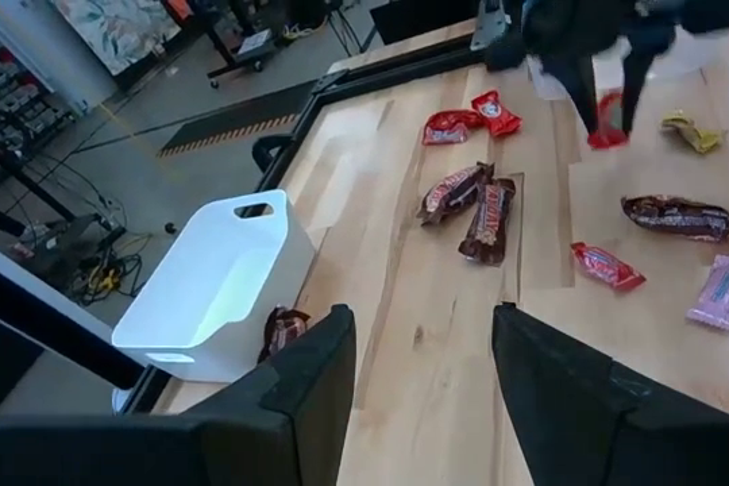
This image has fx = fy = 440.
1. Facing the camera, which way do I nudge the crinkly brown PayDay bar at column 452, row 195 so it gets nearer the red candy at column 602, row 265, my right or left?
1: right 2: left
2
2. If the crinkly brown PayDay bar were exchanged with the red candy at column 602, row 265, would the crinkly brown PayDay bar have to travel leftward in the camera's view?
1: yes 2: no
2
3. Viewing the camera frame correctly, on which side of the gripper is the brown-wrapped candy at column 674, row 215, left or right?
1: left 2: right
2
4. Does dragging the brown-wrapped candy at column 674, row 215 leftward take it away from the middle of the image?
1: no 2: yes
1
